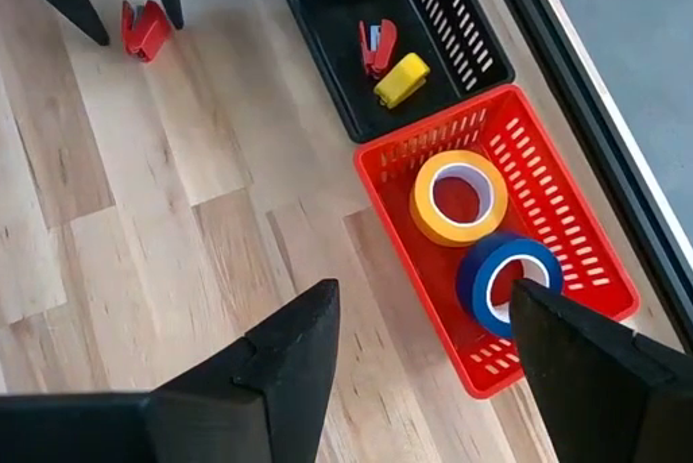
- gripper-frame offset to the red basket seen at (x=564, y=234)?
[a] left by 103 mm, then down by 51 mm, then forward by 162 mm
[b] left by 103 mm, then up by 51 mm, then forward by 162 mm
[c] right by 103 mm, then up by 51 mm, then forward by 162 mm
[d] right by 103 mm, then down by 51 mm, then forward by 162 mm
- [d]
